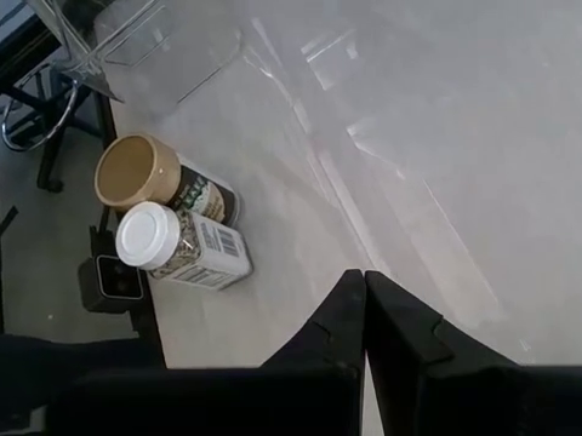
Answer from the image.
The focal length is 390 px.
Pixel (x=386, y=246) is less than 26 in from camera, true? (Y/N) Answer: Y
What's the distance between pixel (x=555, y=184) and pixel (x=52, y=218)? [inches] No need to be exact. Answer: Around 75 in.
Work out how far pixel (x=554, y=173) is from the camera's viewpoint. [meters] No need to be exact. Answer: Roughly 0.26 m from the viewpoint.
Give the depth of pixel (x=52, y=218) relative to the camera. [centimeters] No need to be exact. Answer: It's about 176 cm away.
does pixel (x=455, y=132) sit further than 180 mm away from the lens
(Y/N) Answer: Y
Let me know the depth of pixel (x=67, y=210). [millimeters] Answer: Somewhere near 1725 mm.
